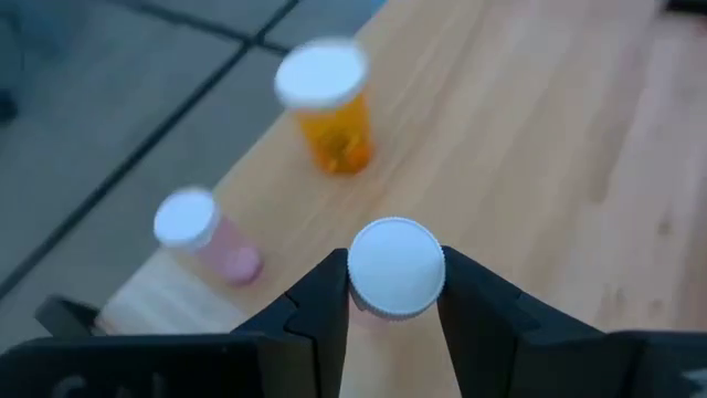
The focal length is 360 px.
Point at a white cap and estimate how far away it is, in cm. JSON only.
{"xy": [323, 71], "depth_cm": 17.7}
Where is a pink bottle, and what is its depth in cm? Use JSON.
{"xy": [194, 230], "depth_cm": 14.7}
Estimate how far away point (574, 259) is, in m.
0.323
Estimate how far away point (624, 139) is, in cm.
37.6
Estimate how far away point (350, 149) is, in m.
0.210
